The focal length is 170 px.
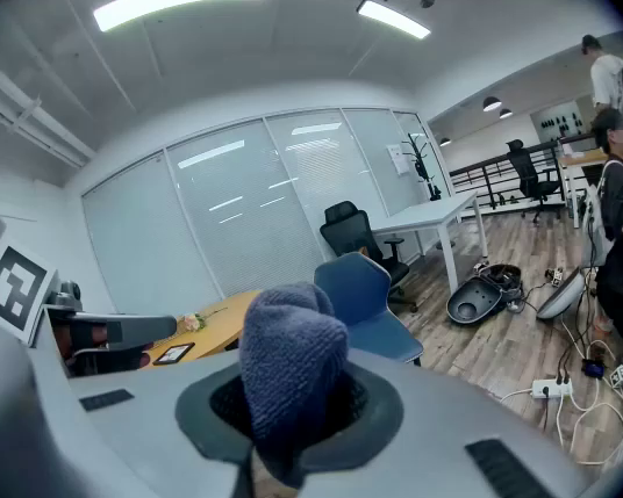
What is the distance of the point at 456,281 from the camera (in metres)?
1.208

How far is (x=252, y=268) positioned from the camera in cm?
155.8

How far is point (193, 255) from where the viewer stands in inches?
53.51

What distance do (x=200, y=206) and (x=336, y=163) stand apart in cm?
150.4

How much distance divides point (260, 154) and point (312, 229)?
916 mm

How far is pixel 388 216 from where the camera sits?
2146 mm

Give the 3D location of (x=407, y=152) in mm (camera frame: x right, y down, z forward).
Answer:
(1483, -1469, 2356)

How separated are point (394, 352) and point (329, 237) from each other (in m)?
1.209

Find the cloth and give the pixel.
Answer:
(295, 348)

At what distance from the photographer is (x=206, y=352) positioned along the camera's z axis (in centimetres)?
60.5

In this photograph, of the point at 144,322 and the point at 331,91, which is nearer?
the point at 144,322

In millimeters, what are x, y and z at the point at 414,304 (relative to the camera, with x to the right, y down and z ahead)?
(897, 477, 1387)

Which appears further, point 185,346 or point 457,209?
point 457,209

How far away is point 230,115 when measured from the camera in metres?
1.477

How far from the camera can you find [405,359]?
0.591 metres

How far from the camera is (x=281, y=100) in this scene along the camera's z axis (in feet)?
5.509

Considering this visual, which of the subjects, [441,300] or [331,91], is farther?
[331,91]

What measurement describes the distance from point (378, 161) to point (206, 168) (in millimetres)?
2036
